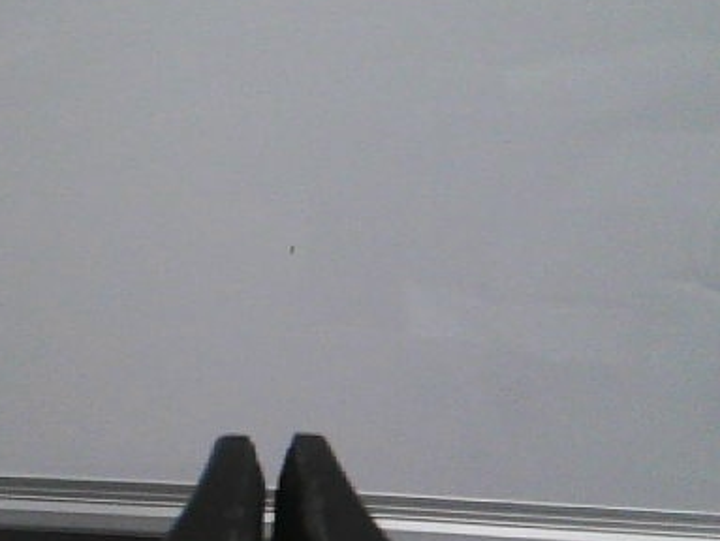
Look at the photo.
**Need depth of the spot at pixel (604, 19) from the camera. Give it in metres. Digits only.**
0.248

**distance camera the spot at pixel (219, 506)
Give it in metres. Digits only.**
0.092

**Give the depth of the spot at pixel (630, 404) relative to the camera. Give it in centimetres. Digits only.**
28.9

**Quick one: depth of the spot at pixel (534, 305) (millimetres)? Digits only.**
277

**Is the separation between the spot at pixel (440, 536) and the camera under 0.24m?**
Nope.

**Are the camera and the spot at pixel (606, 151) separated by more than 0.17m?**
Yep.

